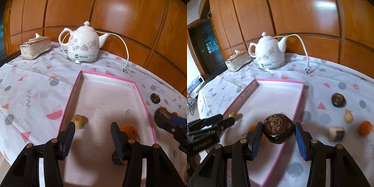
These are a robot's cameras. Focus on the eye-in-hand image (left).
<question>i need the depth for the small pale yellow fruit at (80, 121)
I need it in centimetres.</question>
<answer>Close to 14.9 centimetres.</answer>
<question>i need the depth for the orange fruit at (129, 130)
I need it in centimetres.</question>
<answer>Close to 13.6 centimetres.</answer>
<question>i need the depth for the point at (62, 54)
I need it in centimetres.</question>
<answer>Close to 42.3 centimetres.</answer>
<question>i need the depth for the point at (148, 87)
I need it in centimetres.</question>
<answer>Close to 33.7 centimetres.</answer>
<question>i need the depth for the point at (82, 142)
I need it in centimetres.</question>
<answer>Close to 13.7 centimetres.</answer>
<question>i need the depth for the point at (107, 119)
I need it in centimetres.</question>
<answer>Close to 18.3 centimetres.</answer>
